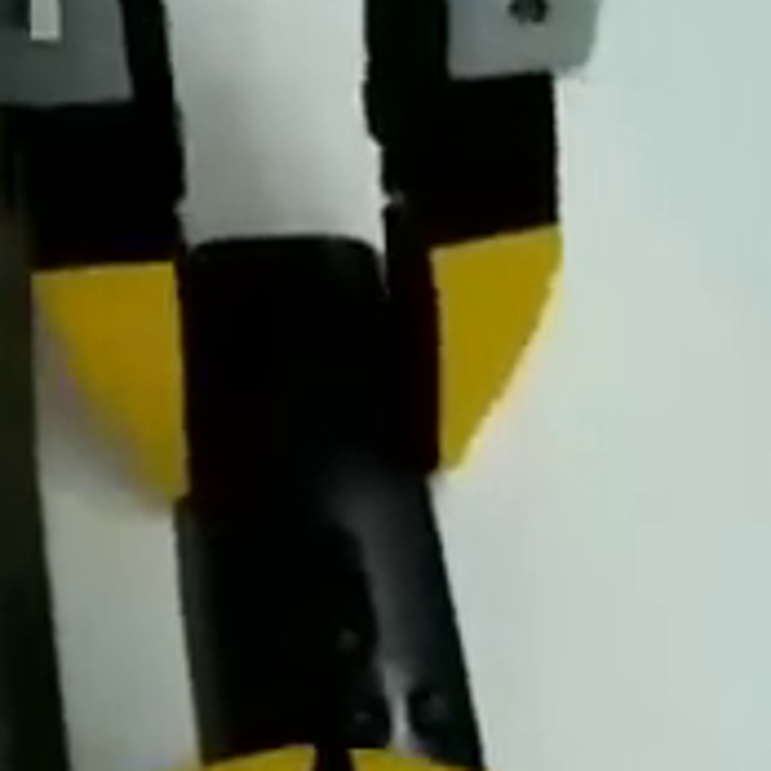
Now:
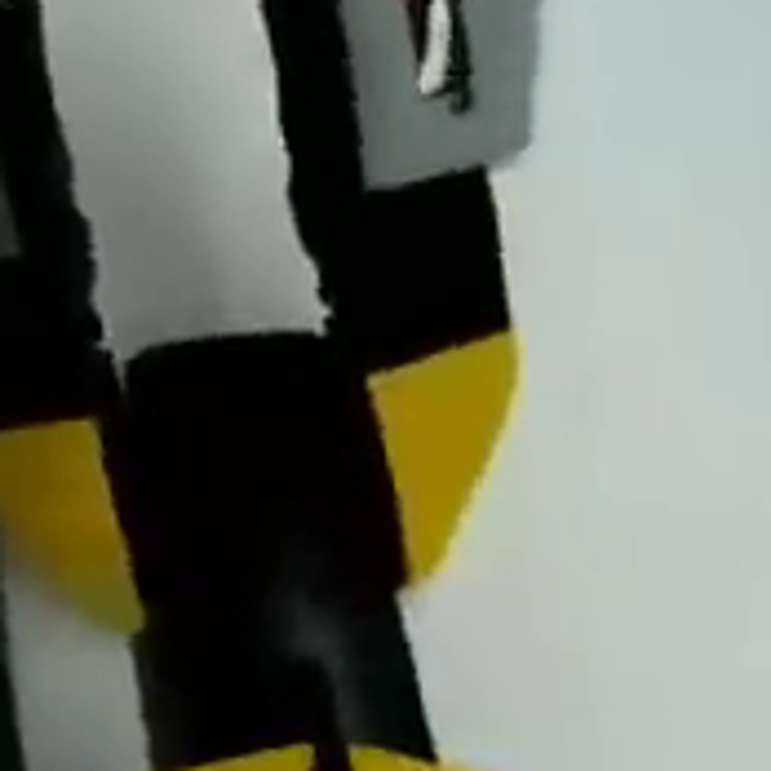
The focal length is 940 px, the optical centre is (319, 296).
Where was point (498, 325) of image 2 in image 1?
[548, 221]
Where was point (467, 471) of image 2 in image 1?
[519, 362]
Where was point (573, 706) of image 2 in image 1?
[588, 611]
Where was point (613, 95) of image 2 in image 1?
[637, 69]
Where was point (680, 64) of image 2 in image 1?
[698, 49]
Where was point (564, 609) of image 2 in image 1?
[582, 519]
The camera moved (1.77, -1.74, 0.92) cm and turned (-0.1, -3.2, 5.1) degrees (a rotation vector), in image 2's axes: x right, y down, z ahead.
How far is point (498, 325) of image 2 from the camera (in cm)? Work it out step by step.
In image 1: (548, 221)
Lens distortion: small
Corrected for the turn = (548, 221) rotated by (0.1, 3.2, -5.1) degrees = (597, 195)
Parallax in y = 195 - 325 = -130 px
Pixels from centre = 195 - 296 = -101 px
Depth = (focal length * move down - pixels from centre * move ahead) / parallax = (940 * (-1.74) - (-101) * 0.92) / (-130) = (-1635.6 - (-92.92)) / (-130) = -1542.68 / (-130) = 11.9 cm
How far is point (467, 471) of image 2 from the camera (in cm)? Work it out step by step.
In image 1: (519, 362)
Lens distortion: small
Corrected for the turn = (519, 362) rotated by (0.1, 3.2, -5.1) degrees = (580, 341)
Parallax in y = 341 - 471 = -130 px
Pixels from centre = 341 - 296 = 45 px
Depth = (focal length * move down - pixels from centre * move ahead) / parallax = (940 * (-1.74) - 45 * 0.92) / (-130) = (-1635.6 - 41.4) / (-130) = -1677 / (-130) = 12.9 cm
